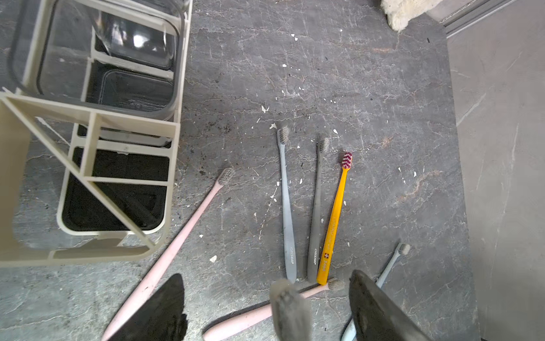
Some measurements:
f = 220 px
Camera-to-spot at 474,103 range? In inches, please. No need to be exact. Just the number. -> 21
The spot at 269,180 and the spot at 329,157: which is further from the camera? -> spot at 329,157
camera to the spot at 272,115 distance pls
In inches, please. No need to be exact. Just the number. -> 12
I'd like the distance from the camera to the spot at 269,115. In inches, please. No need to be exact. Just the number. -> 11
